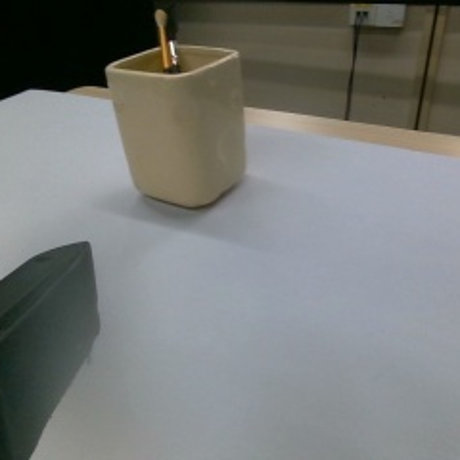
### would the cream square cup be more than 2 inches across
yes

